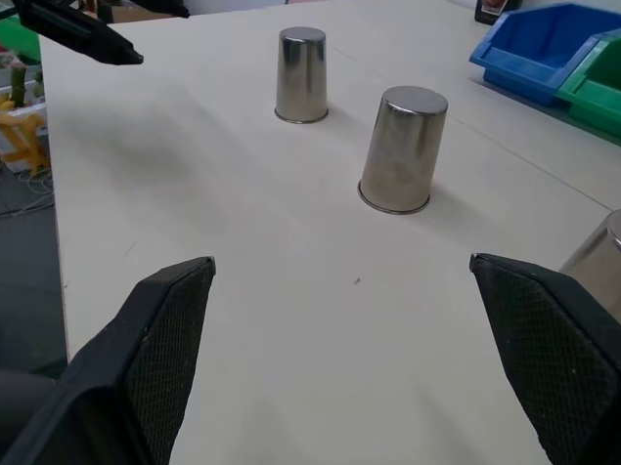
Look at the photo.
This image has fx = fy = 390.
Please tell me the depth of the surface at (189, 284) as seen from the camera. (Unit: centimeters)

From where the picture was taken, the surface at (189, 284) is about 8.4 centimeters away.

How far off is the surface at (367, 226) from whoever took this picture in centimeters?

The camera's distance to the surface at (367, 226) comes out to 28.3 centimeters.

hey which is further back, the surface at (308, 137) or the surface at (195, 207)

Between the surface at (308, 137) and the surface at (195, 207), the one lying at greater depth is the surface at (308, 137).

So is the surface at (102, 175) further from the camera than 20 centimeters, would you say? Reply YES or NO.

YES

Seen from the camera, which is farther off, the surface at (262, 112) or the surface at (485, 85)?

Between the surface at (262, 112) and the surface at (485, 85), the more distant from the lens is the surface at (485, 85).

I'm wondering how far the surface at (189, 284) is from the surface at (485, 85). (Unit: centimeters)

A straight line from the surface at (485, 85) to the surface at (189, 284) would be 52.7 centimeters long.

